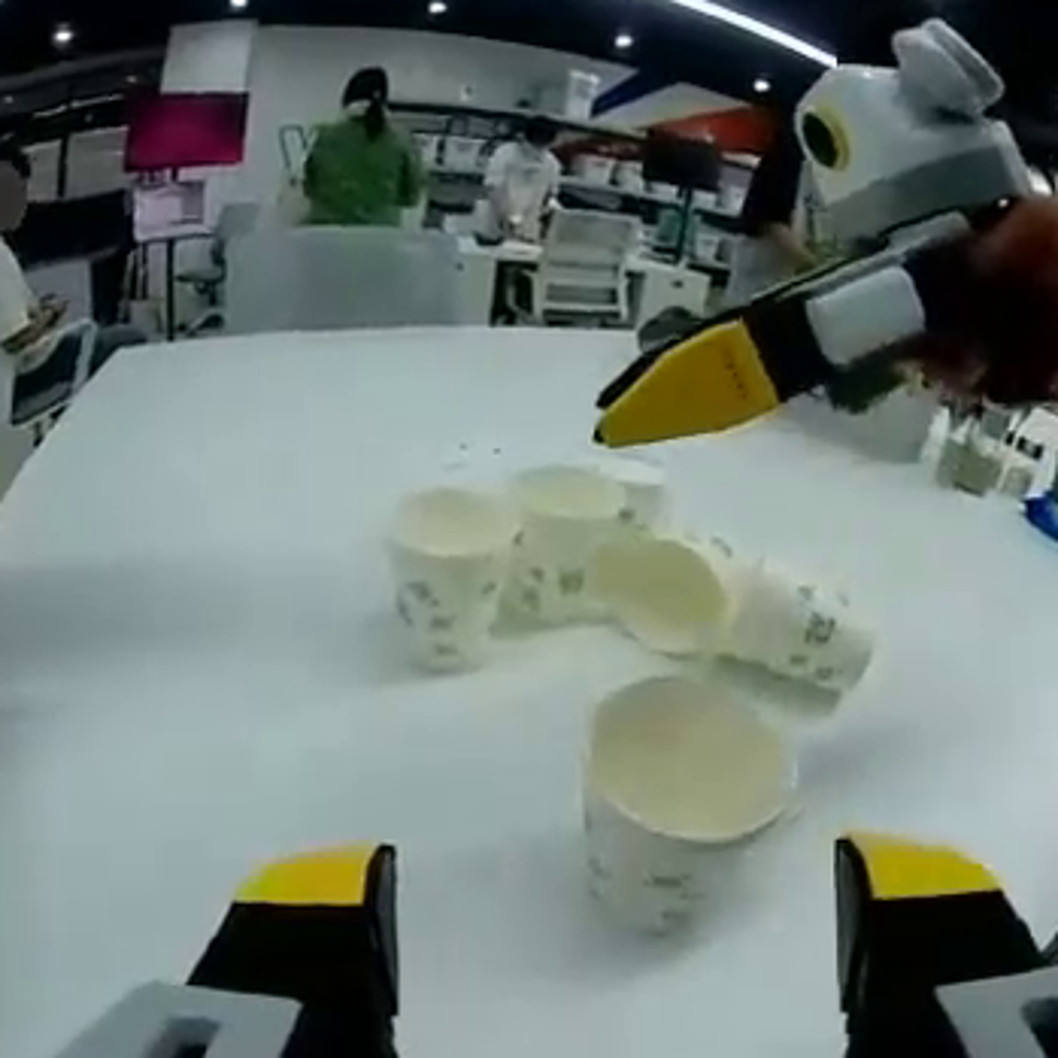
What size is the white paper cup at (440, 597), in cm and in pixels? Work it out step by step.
True span ≈ 10.0 cm
Endpoints: (427, 664), (462, 488)
Span in the image = √((462 - 427)² + (664 - 488)²) = 179 px
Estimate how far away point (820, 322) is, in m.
0.170
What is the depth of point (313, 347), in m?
0.917
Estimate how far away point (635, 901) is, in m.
0.213
